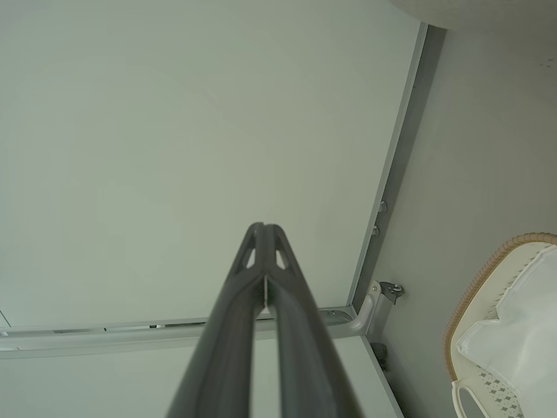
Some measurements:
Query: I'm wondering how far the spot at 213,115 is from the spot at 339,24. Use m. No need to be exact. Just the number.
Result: 0.32
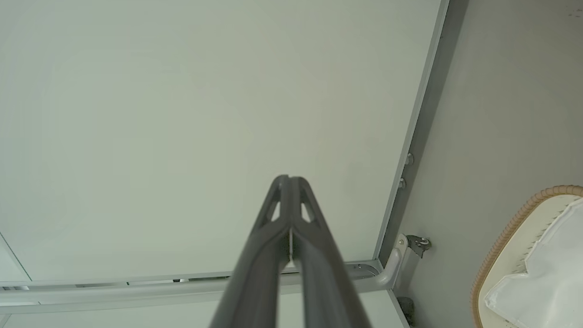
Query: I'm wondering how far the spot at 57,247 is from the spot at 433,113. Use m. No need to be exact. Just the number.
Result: 1.13
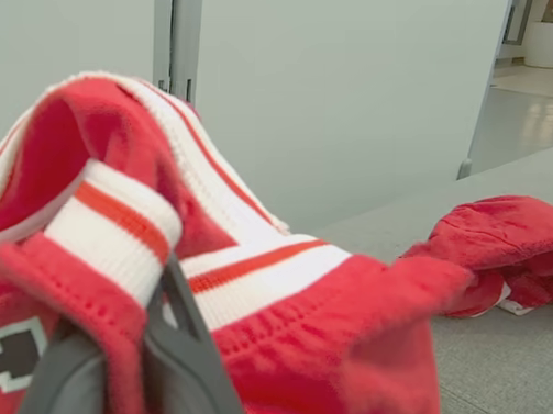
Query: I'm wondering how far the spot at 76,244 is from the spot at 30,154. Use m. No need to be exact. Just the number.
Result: 0.04
